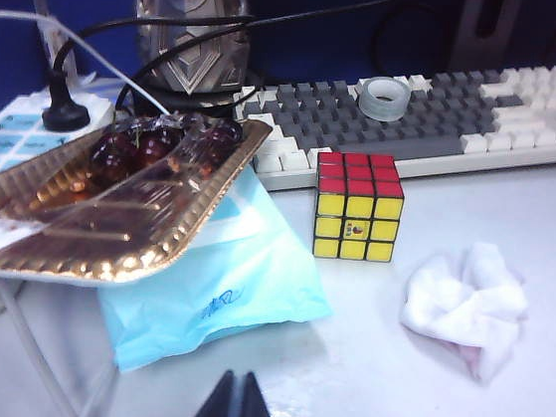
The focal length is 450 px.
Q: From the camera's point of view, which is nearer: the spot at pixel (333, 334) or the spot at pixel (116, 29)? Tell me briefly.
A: The spot at pixel (333, 334) is closer.
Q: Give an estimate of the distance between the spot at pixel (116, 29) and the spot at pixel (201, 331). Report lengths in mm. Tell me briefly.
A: 456 mm
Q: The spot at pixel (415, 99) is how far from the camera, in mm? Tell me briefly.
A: I'd say 454 mm.
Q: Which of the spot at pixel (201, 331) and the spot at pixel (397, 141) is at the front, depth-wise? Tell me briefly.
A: Closer: the spot at pixel (201, 331)
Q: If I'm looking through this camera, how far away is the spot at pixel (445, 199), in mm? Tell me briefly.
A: The spot at pixel (445, 199) sits about 385 mm away.
